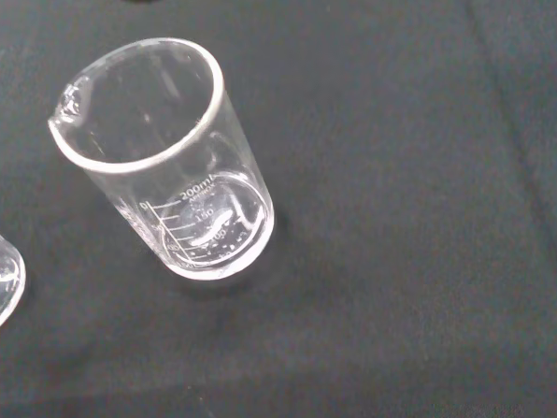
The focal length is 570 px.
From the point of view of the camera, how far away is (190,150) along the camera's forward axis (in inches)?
8.31

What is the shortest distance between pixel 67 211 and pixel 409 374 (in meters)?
0.211

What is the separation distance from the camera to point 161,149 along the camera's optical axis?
0.898 ft

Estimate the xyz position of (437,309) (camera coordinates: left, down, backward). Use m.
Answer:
(-0.070, 0.044, -0.250)

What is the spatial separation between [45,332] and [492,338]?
212mm

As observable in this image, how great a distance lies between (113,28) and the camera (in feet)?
1.384

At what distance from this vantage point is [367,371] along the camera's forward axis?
242 mm

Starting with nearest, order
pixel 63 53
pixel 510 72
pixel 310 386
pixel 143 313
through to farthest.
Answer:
pixel 310 386 < pixel 143 313 < pixel 510 72 < pixel 63 53

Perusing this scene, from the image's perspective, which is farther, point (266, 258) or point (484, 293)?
point (266, 258)

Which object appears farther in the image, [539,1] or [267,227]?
[539,1]

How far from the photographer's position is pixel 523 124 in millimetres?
295

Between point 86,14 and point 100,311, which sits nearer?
point 100,311

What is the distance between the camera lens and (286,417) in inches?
9.43

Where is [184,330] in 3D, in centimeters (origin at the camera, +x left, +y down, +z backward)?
(4.5, 5.8, -27.3)

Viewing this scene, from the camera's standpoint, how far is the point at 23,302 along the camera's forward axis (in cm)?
30.4

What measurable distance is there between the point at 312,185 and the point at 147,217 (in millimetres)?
99

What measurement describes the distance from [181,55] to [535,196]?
174mm

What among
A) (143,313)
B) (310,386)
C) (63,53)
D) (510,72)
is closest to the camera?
(310,386)

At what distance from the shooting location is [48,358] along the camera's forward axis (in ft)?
0.923

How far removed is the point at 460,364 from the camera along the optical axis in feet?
0.773

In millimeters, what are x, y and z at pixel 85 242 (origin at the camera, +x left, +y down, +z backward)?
(106, 19, -317)

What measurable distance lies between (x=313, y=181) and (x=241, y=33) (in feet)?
0.459

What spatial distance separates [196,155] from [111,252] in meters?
0.118
